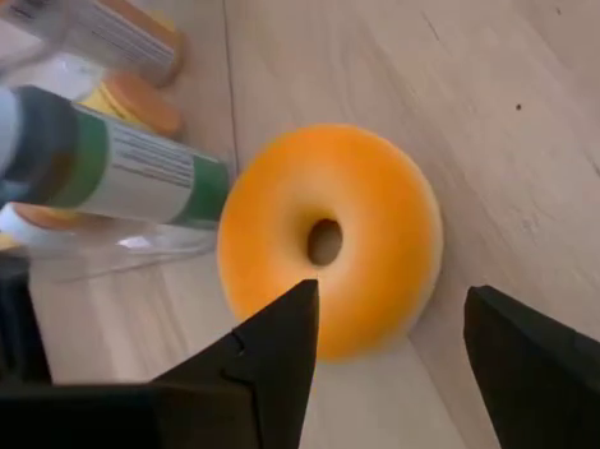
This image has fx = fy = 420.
how far is the donut at <333, 174> off the gripper line vertically in the hand cam
(Unit: cm) Tell me briefly.
2.3 cm up in the wrist view.
How far should I advance the hand so its fingertips are level with the donut at <333, 174>? (Unit: cm) Tell me briefly.
Roughly 4.3 cm ahead of the tips.
is the donut at <333, 174> on the gripper's right side
No
